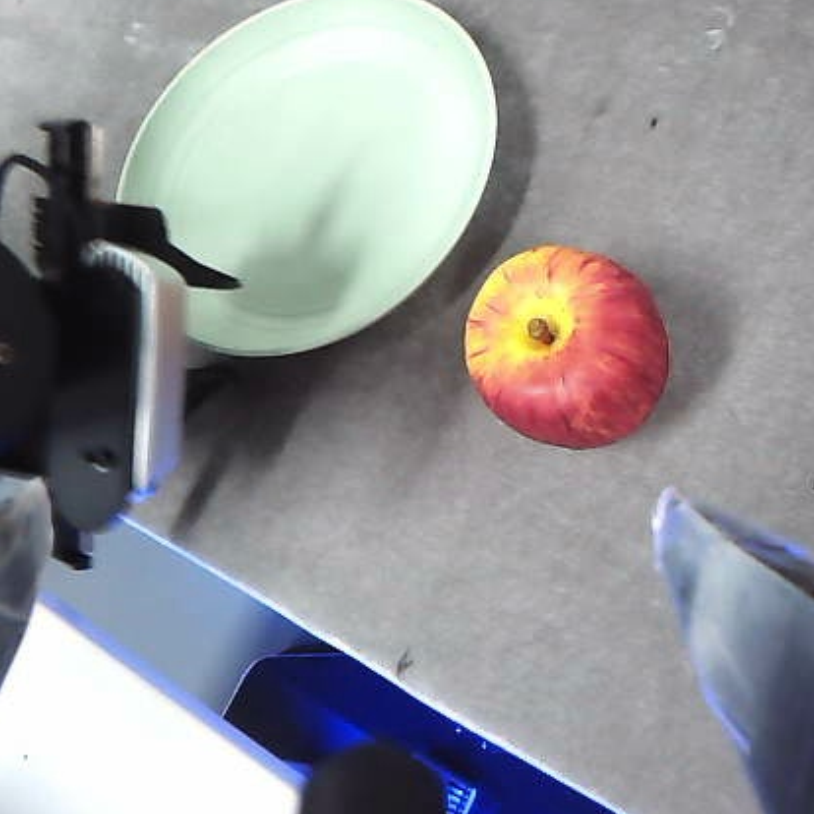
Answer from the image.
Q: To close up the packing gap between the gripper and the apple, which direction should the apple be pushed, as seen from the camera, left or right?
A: left
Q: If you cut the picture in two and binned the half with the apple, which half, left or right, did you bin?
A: right
